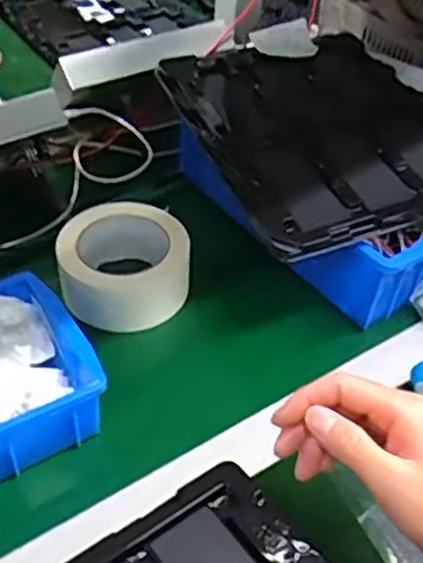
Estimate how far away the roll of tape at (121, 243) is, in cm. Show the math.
Edge pixels: (56, 258), (191, 258)
True size ≈ 11.8 cm
Size in pixels = 191 - 56 = 135 px
Focal length ≈ 710 px
Distance = focal length * true size / size in pixels = 710 * 11.8 / 135 = 62.1 cm
